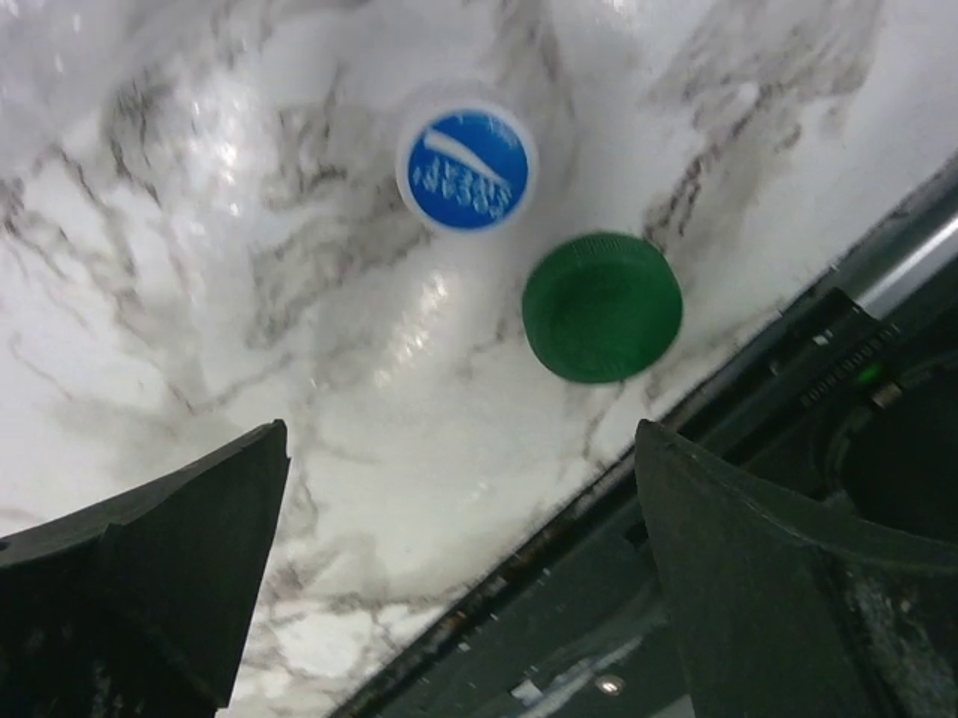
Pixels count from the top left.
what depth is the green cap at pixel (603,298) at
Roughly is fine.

It's 142 mm away.

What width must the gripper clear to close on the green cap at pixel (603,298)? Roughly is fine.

Approximately 39 mm.

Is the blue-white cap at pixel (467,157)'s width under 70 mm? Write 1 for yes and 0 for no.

1

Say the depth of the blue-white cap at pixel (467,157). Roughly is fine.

It's about 117 mm away.

